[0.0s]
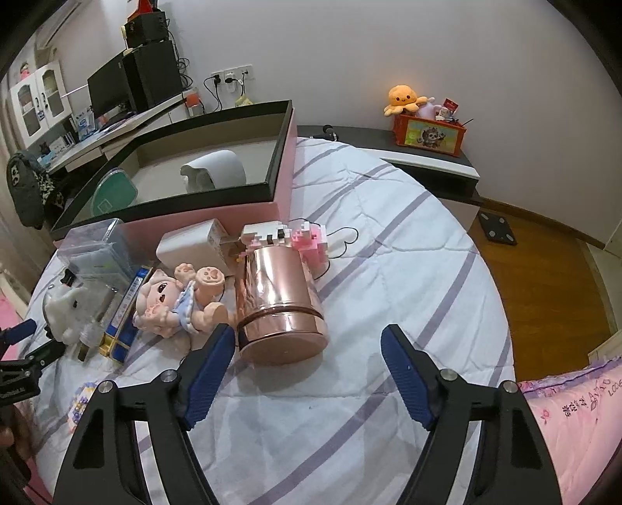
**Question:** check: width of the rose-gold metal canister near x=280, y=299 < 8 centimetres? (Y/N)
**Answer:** Y

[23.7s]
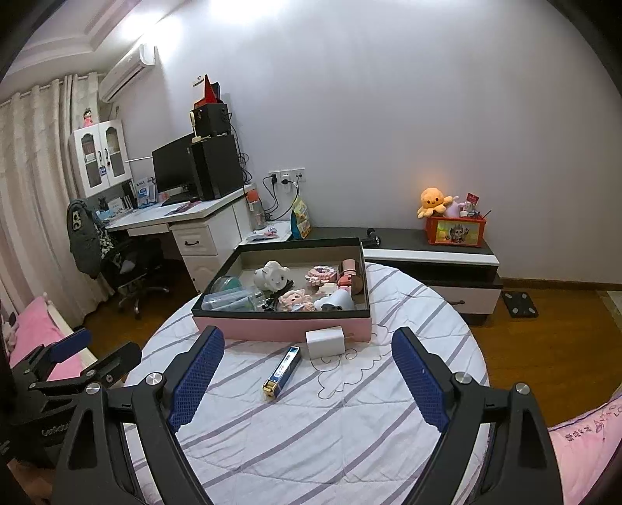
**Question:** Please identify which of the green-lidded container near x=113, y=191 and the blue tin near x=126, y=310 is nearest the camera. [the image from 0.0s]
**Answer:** The blue tin

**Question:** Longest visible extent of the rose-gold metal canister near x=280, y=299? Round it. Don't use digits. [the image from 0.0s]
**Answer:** Six centimetres

